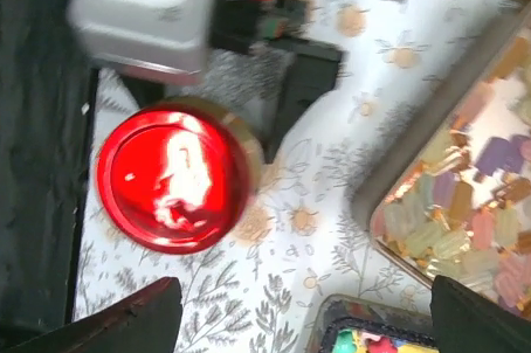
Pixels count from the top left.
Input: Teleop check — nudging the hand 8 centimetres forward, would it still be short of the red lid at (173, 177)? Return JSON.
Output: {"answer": false}
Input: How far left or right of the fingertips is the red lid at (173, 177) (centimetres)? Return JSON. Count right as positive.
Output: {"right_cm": -5.5}
